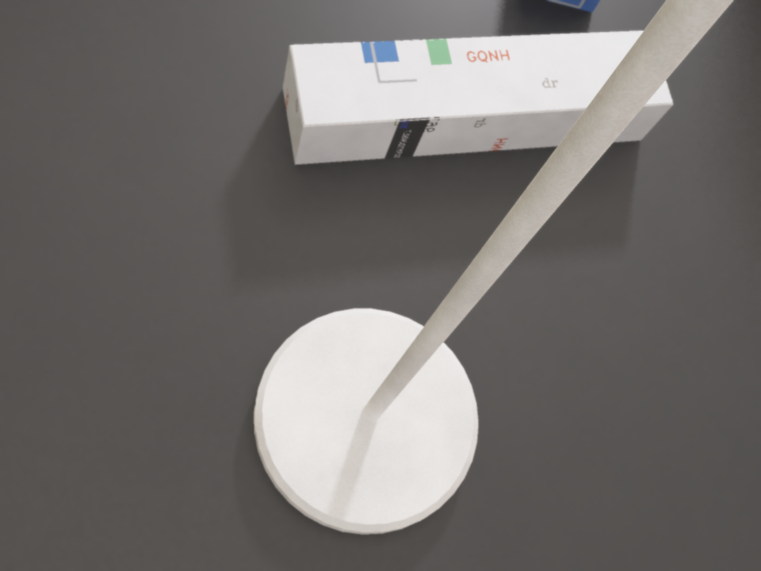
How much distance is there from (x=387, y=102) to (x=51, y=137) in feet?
0.53

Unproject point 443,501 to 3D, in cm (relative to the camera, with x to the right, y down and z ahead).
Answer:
(2.8, 9.5, 41.3)

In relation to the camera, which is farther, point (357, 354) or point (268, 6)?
point (268, 6)

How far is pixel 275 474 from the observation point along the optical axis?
1.324ft

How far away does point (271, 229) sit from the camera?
0.46 m

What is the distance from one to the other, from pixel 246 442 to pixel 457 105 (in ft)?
0.62

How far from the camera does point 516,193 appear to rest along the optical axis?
0.49 metres

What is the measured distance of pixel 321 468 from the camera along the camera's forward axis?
40.6 centimetres

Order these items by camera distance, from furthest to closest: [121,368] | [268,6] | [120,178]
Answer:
[268,6] > [120,178] > [121,368]

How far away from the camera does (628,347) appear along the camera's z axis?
46.9cm

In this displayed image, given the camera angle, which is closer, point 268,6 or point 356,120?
point 356,120

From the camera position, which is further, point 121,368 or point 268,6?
point 268,6

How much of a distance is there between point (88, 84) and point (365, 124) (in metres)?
0.14

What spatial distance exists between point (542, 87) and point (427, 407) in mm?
170

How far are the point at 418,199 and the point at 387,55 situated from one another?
73mm

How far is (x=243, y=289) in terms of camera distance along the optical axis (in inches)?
17.43

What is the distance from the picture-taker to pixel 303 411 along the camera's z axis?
1.357 feet

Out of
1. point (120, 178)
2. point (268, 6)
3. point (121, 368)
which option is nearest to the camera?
point (121, 368)

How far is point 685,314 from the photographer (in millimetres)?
482

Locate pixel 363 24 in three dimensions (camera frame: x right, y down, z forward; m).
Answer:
(-0.009, -0.141, 0.507)

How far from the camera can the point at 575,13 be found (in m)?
0.54

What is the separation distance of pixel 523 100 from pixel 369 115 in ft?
0.26

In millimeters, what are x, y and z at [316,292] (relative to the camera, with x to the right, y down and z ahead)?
(-31, 3, 449)
